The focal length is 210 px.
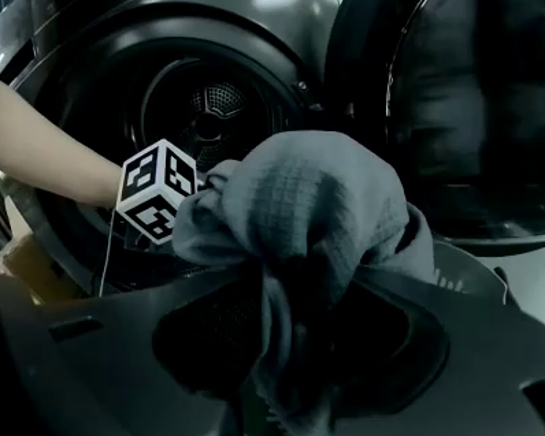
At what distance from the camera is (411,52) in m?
0.11

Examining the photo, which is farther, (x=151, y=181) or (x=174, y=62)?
(x=174, y=62)

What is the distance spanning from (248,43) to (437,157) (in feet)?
0.81

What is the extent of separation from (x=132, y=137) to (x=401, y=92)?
800 millimetres

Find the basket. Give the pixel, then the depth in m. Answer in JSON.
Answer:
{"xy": [485, 271], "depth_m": 0.179}

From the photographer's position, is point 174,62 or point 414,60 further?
point 174,62

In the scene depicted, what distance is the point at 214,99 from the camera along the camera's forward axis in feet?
1.99

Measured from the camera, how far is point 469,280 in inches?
8.45

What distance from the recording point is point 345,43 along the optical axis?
5.60 inches

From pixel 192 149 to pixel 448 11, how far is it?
0.74 metres

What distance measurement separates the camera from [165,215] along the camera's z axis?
0.669ft

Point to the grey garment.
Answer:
[306,216]

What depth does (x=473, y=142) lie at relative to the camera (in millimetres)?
127

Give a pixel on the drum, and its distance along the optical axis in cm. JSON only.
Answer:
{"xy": [211, 111], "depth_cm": 62.1}

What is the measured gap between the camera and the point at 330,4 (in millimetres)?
164

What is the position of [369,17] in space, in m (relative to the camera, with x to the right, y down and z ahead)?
(0.081, -0.173, 0.112)

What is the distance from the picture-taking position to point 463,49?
0.08m

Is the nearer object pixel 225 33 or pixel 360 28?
pixel 360 28

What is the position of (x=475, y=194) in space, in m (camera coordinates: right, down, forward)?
(0.206, -0.011, 0.152)

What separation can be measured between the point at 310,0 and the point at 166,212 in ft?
0.98
